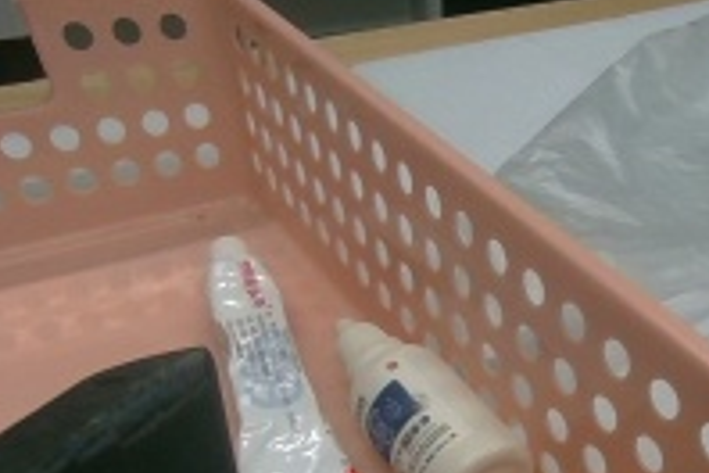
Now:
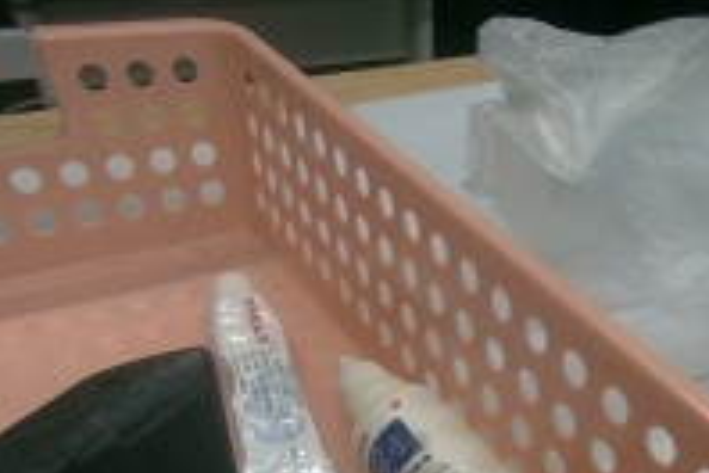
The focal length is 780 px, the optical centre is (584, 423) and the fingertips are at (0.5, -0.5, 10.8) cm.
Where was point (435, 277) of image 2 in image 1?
[430, 233]
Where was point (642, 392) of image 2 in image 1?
[643, 343]
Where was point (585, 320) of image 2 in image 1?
[582, 270]
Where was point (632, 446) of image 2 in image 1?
[634, 401]
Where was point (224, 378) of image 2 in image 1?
[220, 345]
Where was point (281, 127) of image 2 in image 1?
[272, 83]
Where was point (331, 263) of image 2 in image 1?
[328, 223]
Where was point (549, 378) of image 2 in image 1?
[548, 332]
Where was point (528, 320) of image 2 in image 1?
[525, 273]
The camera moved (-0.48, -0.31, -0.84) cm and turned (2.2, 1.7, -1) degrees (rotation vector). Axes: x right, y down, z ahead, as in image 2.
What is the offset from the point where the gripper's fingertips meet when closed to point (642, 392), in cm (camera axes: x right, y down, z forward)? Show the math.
Same point in image 1: (643, 343)
Lens distortion: small
With the camera's turn undone = (643, 343) rotated by (-2.2, -1.7, 1) degrees = (621, 374)
Parallax in x = 621 - 642 = -21 px
Pixels from centre = 621 - 584 = 37 px
Depth = (focal length * move right - pixels from centre * move ahead) / parallax = (780 * (-0.48) - 37 * (-0.84)) / (-21) = (-374.4 - (-31.08)) / (-21) = -343.32 / (-21) = 16.3 cm
Right of the camera = (x - centre x) * depth / focal length = (642 - 584) * 16.3 / 780 = 1.2 cm
Down from the camera = (y - centre y) * depth / focal length = (392 - 423) * 16.3 / 780 = -0.6 cm
From the fingertips = (right, down, depth) - fingertips = (1.2, -0.6, 16.3) - (0.5, -0.5, 10.8) = (0.7, -0.1, 5.5) cm
Would the fingertips close on that exact spot? no
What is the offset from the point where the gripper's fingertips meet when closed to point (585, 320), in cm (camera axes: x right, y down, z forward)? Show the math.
Same point in image 1: (582, 270)
Lens distortion: small
With the camera's turn undone = (582, 270) rotated by (-2.2, -1.7, 1) degrees = (561, 301)
Parallax in x = 561 - 585 = -24 px
Pixels from centre = 561 - 584 = -23 px
Depth = (focal length * move right - pixels from centre * move ahead) / parallax = (780 * (-0.48) - (-23) * (-0.84)) / (-24) = (-374.4 - 19.32) / (-24) = -393.72 / (-24) = 16.4 cm
Right of the camera = (x - centre x) * depth / focal length = (585 - 584) * 16.4 / 780 = 0.0 cm
Down from the camera = (y - centre y) * depth / focal length = (320 - 423) * 16.4 / 780 = -2.2 cm
From the fingertips = (right, down, depth) - fingertips = (0.0, -2.2, 16.4) - (0.5, -0.5, 10.8) = (-0.5, -1.7, 5.6) cm
Would the fingertips close on that exact spot? no
